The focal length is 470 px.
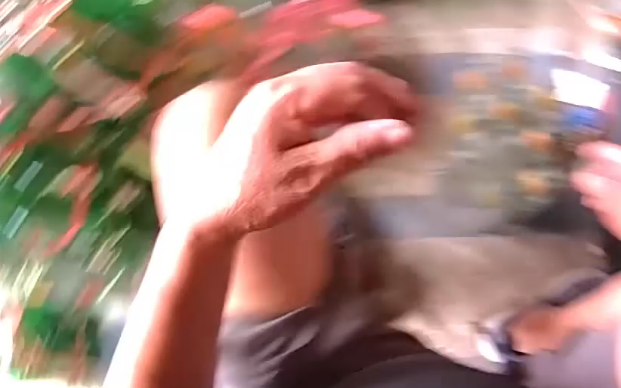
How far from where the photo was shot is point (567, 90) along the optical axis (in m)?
0.815

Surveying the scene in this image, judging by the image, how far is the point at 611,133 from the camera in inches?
30.51

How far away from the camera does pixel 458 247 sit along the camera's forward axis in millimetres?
825

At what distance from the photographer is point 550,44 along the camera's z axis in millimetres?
846

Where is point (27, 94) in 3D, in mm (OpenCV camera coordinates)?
(-433, -167, 609)

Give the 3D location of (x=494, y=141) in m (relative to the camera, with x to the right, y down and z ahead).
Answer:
(0.284, -0.089, 0.684)

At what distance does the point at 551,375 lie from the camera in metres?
0.431

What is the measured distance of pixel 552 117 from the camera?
66.5cm

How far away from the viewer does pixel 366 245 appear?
0.849 metres

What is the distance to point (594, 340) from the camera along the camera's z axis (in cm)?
42.2

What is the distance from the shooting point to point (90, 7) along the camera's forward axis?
781 mm
